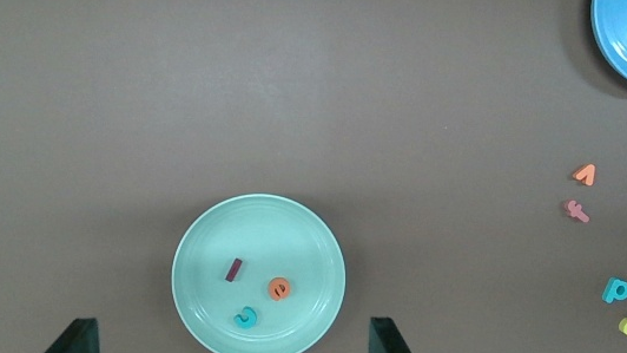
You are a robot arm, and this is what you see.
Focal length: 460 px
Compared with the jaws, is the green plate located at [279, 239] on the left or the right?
right
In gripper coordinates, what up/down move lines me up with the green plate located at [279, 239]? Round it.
0.07 m down
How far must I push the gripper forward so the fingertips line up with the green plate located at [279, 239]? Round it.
0.37 m
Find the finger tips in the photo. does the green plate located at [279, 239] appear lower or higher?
higher
